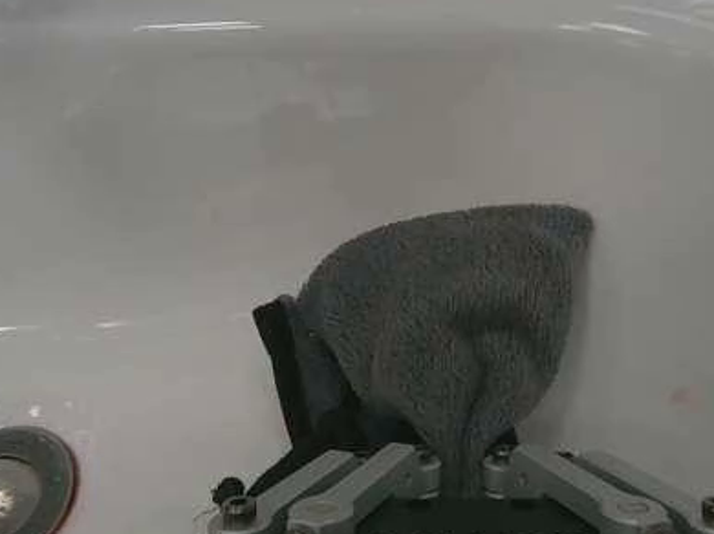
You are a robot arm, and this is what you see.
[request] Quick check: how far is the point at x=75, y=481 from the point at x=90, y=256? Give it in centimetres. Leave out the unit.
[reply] 8
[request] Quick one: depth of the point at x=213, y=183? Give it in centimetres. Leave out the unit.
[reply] 26
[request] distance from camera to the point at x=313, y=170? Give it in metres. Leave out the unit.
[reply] 0.25
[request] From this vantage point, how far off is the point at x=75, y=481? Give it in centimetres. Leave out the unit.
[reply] 27
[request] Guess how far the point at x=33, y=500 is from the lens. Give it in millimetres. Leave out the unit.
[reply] 264
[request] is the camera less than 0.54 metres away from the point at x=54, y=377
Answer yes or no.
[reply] Yes.
